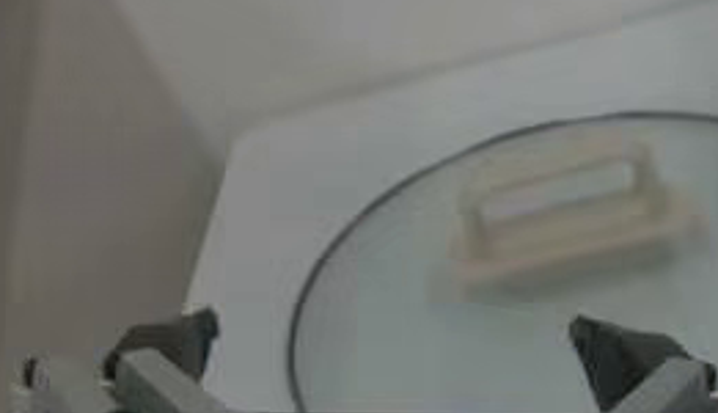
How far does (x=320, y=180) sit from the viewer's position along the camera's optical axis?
0.568 meters

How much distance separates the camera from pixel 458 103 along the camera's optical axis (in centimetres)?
59.7

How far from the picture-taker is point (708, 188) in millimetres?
443

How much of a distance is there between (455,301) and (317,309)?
7.2cm

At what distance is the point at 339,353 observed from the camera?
1.407 ft

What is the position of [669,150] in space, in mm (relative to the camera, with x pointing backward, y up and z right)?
(-478, 31, 165)

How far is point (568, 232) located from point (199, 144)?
14.05 inches

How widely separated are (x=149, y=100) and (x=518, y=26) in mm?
273

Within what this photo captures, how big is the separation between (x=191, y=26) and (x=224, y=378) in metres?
0.289

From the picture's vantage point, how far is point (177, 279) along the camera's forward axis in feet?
2.431

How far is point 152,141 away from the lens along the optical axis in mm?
680

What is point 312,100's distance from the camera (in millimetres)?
662

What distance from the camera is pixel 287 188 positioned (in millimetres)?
571

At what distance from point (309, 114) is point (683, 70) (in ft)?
0.852

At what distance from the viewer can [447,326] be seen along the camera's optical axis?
1.380ft

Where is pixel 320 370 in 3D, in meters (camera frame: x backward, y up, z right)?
(-0.423, -0.073, -0.017)

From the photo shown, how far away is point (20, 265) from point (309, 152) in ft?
0.934

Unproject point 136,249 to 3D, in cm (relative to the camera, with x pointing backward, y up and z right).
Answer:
(-72.9, -3.2, -17.7)
